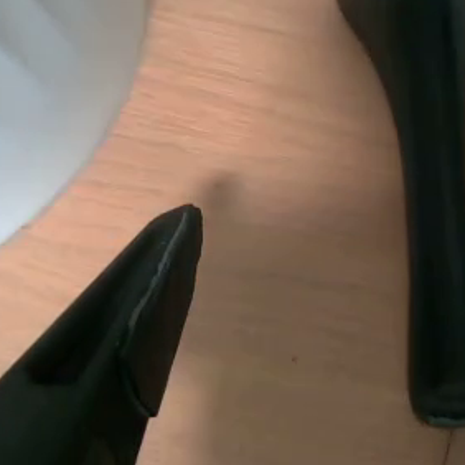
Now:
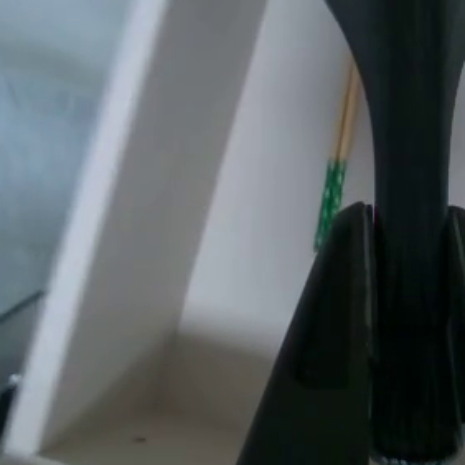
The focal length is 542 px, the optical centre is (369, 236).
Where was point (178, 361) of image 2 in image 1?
out of view
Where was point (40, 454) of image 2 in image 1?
out of view
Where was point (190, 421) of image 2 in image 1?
out of view
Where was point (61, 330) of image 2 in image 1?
out of view
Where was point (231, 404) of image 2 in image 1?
out of view
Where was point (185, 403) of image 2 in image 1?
out of view
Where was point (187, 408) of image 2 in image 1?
out of view
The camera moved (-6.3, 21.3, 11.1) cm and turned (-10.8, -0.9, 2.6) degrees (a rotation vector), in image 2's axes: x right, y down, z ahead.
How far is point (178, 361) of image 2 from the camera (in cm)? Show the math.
In image 1: out of view, so can't triangulate
Depth by eye ≈ 41.4 cm
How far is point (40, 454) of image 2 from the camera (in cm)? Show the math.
In image 1: out of view, so can't triangulate
Depth by eye ≈ 27.9 cm
